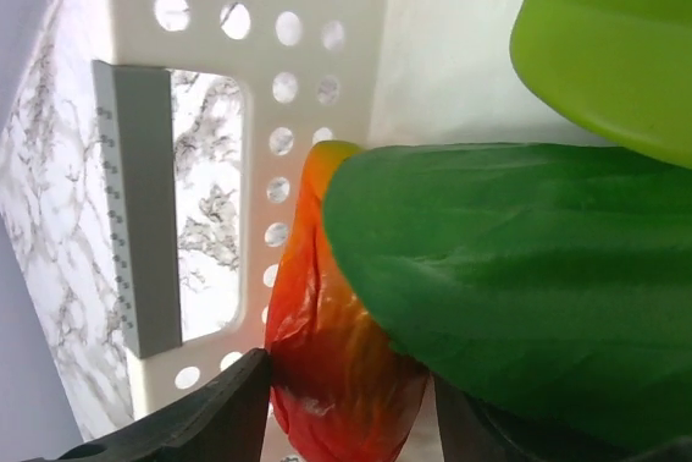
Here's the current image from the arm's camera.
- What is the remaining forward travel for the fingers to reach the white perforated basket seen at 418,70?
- The white perforated basket seen at 418,70: 6.7 cm.
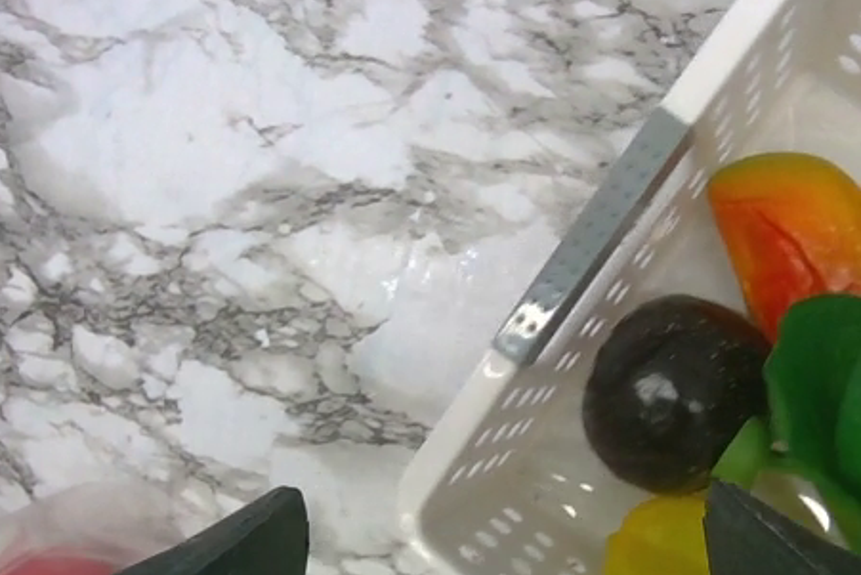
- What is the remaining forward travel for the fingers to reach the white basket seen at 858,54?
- The white basket seen at 858,54: 15.1 cm.
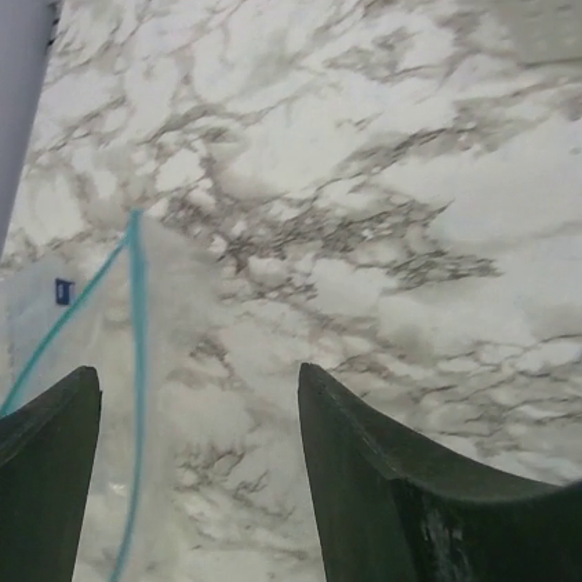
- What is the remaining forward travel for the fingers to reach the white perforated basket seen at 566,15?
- The white perforated basket seen at 566,15: 22.5 cm.
